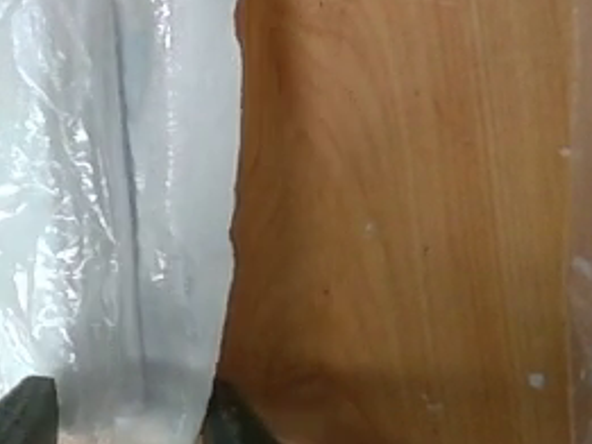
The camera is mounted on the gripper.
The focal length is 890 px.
1. Check: the spot at pixel (28,50) nearer than 24 cm to camera?
yes
2. What's the distance between the spot at pixel (561,327) and the spot at pixel (273,304)?
4.3 cm
3. How far off is the spot at pixel (273,304) from whoever took this picture?
14.2 cm
